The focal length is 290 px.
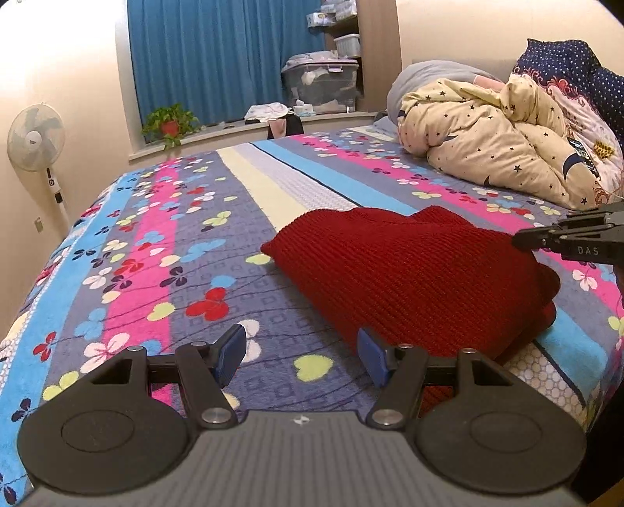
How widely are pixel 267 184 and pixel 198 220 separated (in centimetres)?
27.7

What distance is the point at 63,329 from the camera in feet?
1.144

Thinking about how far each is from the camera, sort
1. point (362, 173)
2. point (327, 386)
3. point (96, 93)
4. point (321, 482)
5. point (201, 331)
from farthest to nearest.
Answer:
point (96, 93)
point (362, 173)
point (201, 331)
point (327, 386)
point (321, 482)

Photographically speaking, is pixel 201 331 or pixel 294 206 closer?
pixel 201 331

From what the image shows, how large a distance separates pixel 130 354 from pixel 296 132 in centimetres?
222.4

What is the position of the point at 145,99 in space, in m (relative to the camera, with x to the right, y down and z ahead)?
(-1.424, -1.452, 2.039)

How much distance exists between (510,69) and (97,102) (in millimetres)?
2595

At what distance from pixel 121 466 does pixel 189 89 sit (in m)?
2.835

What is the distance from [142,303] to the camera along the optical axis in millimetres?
408

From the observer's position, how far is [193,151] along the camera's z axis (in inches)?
74.85

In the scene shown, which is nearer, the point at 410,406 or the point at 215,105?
the point at 410,406

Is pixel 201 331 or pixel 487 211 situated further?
pixel 487 211

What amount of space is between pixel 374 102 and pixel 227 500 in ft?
8.750

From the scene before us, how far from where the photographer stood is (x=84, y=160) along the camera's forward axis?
153.4cm

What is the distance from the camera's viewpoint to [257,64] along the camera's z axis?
7.321 feet

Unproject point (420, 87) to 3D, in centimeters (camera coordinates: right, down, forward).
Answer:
(42.9, -63.3, 86.6)

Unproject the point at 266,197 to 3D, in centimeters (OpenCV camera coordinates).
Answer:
(-9.9, -16.8, 75.8)

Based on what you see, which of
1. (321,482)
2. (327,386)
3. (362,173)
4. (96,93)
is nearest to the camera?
(321,482)

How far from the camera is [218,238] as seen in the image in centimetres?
57.4

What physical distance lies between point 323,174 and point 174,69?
2196mm

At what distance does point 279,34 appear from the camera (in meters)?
2.151

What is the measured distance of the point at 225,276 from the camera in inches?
17.79

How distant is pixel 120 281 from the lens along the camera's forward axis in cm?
46.8
